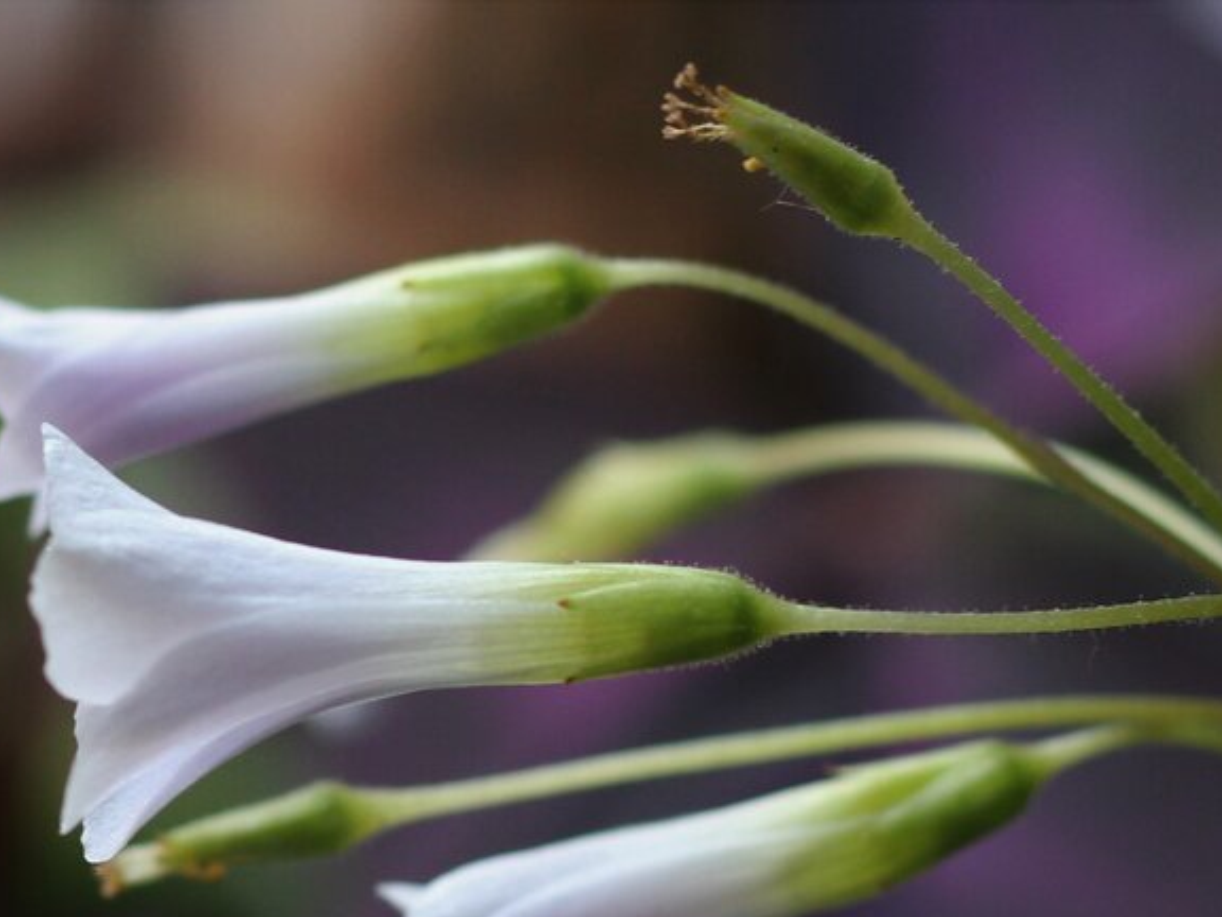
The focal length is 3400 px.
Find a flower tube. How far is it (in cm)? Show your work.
Pixel: (306, 633)
Edge pixels: (45, 648), (769, 612)
Apparent size = √((769 − 45)² + (648 − 612)²) = 725 px
Actual size ≈ 1.8 cm
Depth = focal length × actual size ÷ apparent size = 3400 × 1.8 ÷ 725 = 8.4 cm
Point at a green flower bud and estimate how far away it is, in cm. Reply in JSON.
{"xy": [626, 499], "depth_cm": 11.2}
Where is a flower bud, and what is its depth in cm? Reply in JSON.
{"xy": [249, 353], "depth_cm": 9.9}
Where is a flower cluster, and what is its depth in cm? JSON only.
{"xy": [802, 848], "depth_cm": 9.6}
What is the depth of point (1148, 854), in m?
0.14
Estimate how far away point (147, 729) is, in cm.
8.4
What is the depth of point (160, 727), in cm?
8.4
